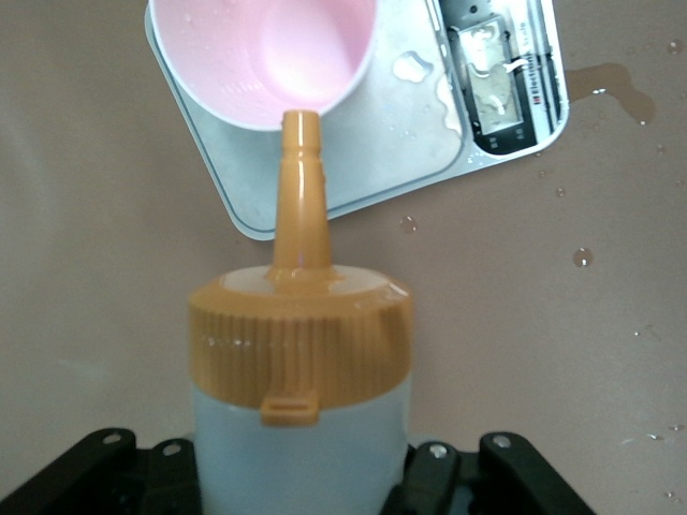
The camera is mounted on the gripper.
Estimate how far from the lens the sauce at [304, 428] is. Answer in cm. Round it.
=> about 7cm
Estimate how far from the lens the spot at [37, 391] is. Answer in cm. Round it.
=> about 38cm
The spot at [612, 142] and the spot at [336, 312]: which of them is farther from the lens?
=> the spot at [612, 142]
What depth does the camera see the spot at [393, 215] at in cm? Round it.
=> about 27cm
Hey, which is nearer the camera, the spot at [218, 229] or the spot at [403, 73]?
=> the spot at [403, 73]
Let me know the depth of the spot at [509, 99]. Answer in cm. Round it.
=> about 22cm
What is the direct line distance between the sauce at [304, 428] and the spot at [218, 229] in cm? Round it.
=> about 24cm
